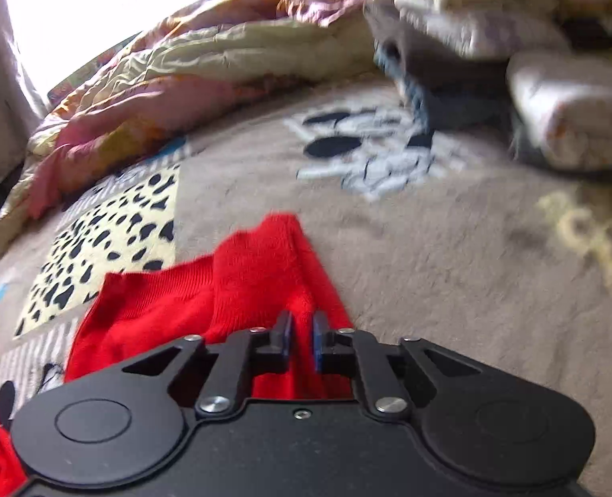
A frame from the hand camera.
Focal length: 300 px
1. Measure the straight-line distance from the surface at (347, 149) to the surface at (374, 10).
~25.2 cm
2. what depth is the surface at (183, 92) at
~50.6 cm
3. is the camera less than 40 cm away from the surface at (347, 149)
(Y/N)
Y
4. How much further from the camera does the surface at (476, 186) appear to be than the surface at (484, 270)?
~5.7 cm
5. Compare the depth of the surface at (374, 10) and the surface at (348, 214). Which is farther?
the surface at (374, 10)
